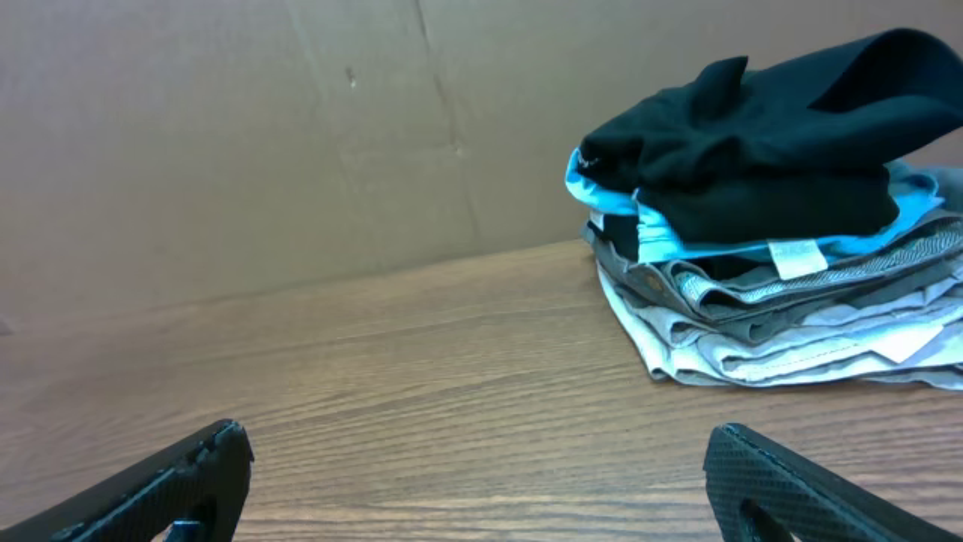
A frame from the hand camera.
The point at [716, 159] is 155 mm above the table.
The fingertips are 186 mm off the table.
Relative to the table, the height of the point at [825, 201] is 123 mm.
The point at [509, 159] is 115 mm above the table.
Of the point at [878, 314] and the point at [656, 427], the point at [656, 427] is lower.
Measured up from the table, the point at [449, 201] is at 79 mm.
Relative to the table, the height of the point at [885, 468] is 0 mm.
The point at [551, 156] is 110 mm above the table.
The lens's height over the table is 256 mm.
